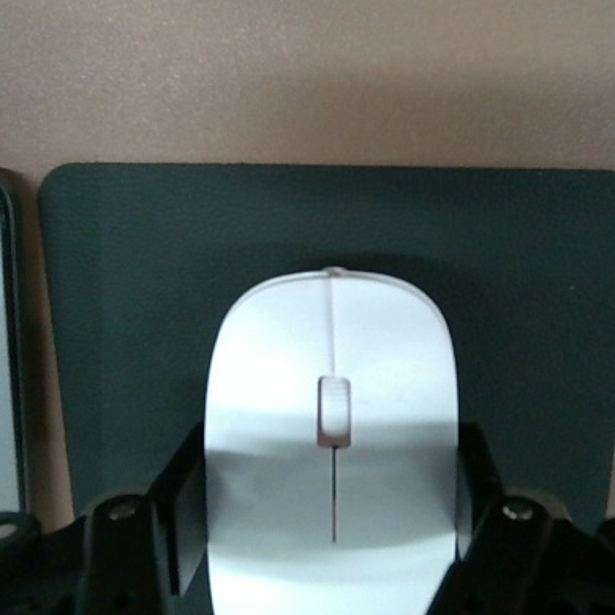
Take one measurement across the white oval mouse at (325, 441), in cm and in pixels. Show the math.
Real size ≈ 5.5 cm
Opposite edges: (204, 441), (456, 441)
Size in pixels = 456 - 204 = 252 px
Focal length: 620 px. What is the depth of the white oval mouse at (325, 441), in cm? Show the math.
Depth = focal length × real size / size in pixels = 620 × 5.5 / 252 = 13.5 cm
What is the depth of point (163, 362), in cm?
17.2
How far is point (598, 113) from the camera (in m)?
0.159
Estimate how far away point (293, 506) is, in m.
0.134
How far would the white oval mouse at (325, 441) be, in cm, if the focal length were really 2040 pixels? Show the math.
Depth = focal length × real size / size in pixels = 2040 × 5.5 / 252 = 44.5 cm
